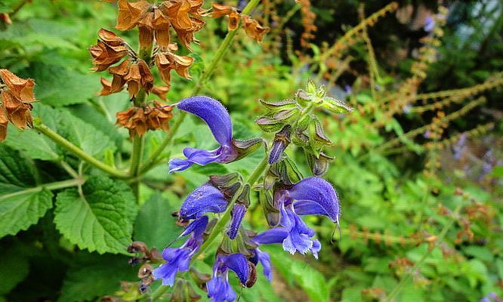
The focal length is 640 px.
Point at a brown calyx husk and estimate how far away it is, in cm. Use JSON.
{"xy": [145, 118], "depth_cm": 29.2}
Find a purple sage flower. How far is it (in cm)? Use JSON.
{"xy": [218, 132], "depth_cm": 26.7}
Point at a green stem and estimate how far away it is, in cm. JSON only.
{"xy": [230, 206], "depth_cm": 26.4}
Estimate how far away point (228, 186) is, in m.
0.261
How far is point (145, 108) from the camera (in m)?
0.293
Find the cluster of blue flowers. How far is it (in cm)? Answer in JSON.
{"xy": [238, 205], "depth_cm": 25.5}
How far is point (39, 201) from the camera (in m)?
0.306
